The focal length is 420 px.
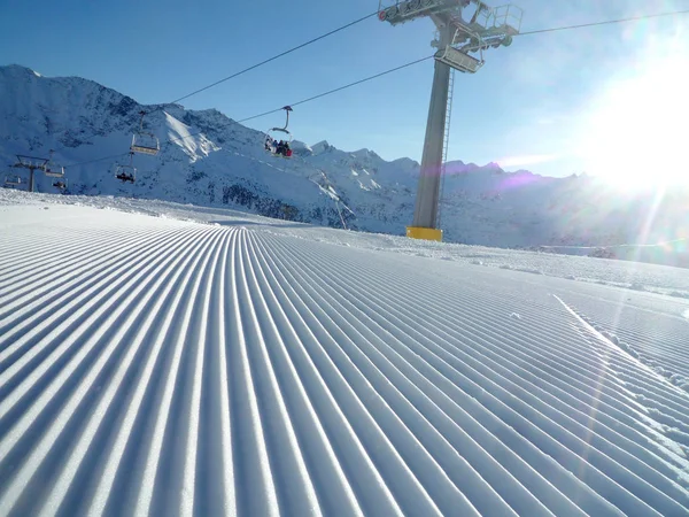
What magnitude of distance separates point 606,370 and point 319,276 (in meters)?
4.47

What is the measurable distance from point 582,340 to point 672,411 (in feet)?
6.38

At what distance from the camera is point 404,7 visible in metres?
23.0

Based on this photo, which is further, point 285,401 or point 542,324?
point 542,324

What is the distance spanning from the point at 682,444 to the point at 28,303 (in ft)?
16.7

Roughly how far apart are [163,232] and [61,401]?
31.7 ft

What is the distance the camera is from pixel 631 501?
2.19m

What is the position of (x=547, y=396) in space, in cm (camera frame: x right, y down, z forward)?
(161, 110, 332)

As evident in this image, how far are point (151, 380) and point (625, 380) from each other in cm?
409

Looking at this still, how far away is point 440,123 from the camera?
23.0 m

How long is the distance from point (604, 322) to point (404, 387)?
5111 millimetres

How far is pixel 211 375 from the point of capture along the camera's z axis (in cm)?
271

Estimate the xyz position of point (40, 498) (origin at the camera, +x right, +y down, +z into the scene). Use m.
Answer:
(-1.09, 0.86, 1.50)

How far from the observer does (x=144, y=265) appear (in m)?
5.86

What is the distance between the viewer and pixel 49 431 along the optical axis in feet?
6.08

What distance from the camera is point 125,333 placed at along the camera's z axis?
3184 mm

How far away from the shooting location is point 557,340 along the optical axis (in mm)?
5082

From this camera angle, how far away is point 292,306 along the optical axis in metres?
4.88

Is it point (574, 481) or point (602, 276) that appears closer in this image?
point (574, 481)

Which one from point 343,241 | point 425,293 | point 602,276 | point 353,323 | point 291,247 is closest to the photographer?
point 353,323

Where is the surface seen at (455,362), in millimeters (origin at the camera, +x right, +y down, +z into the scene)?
(1002, 940, 3777)

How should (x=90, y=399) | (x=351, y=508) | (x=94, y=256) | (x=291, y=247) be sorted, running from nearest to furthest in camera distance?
(x=351, y=508)
(x=90, y=399)
(x=94, y=256)
(x=291, y=247)

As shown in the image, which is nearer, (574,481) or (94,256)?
(574,481)
